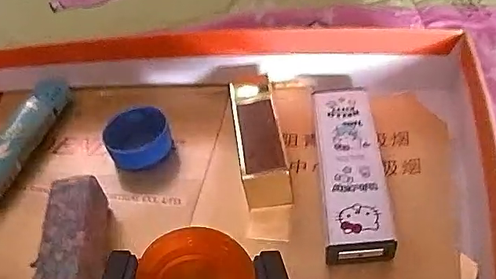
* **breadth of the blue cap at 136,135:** 29mm
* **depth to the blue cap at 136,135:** 219mm
